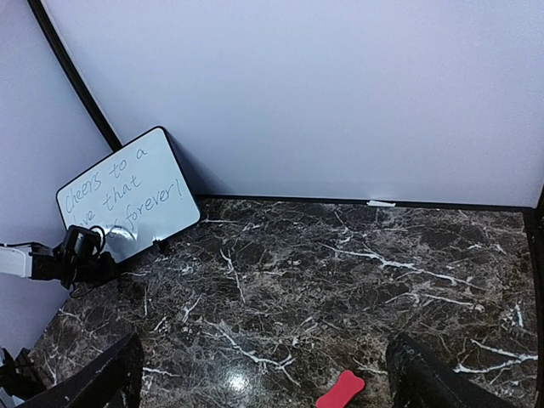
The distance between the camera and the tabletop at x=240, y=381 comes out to 409 millimetres.
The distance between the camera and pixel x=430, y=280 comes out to 421 millimetres.
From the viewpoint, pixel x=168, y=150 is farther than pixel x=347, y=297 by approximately 284 millimetres.
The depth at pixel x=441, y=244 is 461 millimetres.
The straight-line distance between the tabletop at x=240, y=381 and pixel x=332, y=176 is 457 millimetres.
